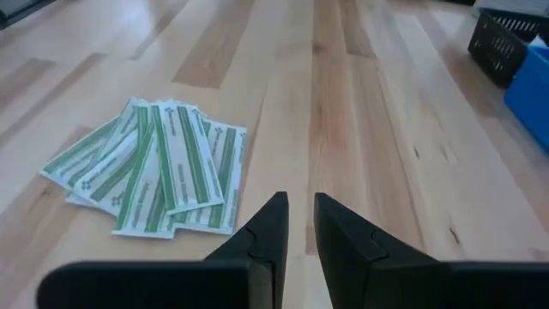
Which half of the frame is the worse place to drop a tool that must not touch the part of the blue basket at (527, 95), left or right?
right

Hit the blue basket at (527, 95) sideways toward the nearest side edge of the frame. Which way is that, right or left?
right

